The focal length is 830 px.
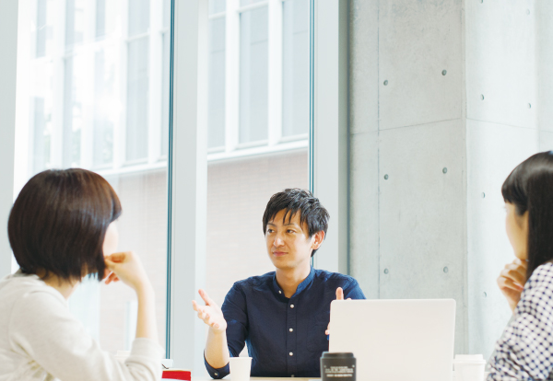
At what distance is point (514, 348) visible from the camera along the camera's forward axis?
1.69 metres

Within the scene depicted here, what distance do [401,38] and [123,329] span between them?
6.68ft

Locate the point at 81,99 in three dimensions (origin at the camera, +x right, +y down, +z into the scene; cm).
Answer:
(-89, -41, 381)

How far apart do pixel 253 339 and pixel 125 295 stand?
929 mm

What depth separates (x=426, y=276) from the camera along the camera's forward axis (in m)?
4.10

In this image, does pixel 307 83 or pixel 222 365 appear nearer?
pixel 222 365

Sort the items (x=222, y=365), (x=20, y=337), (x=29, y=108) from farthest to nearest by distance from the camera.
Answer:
1. (x=29, y=108)
2. (x=222, y=365)
3. (x=20, y=337)

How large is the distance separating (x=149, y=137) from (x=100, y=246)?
2.19 meters

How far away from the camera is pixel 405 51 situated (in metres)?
4.29

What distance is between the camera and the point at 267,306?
10.2ft

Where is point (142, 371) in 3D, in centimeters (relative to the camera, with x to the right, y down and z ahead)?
(-29, 39, 180)

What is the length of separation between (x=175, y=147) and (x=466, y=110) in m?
1.43

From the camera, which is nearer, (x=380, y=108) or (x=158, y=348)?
(x=158, y=348)

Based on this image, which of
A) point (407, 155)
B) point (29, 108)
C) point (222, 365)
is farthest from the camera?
point (407, 155)

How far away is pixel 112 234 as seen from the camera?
6.30 feet

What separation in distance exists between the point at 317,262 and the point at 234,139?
2.78 ft

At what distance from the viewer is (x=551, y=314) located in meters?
1.70

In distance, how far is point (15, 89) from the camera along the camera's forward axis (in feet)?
11.3

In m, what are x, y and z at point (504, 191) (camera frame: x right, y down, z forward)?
(0.54, 0.00, 1.94)

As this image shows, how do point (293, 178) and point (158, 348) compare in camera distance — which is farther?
point (293, 178)

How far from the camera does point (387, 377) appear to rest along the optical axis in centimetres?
232

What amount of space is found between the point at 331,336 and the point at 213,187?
2.06 meters

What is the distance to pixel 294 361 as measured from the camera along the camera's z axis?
3039 millimetres
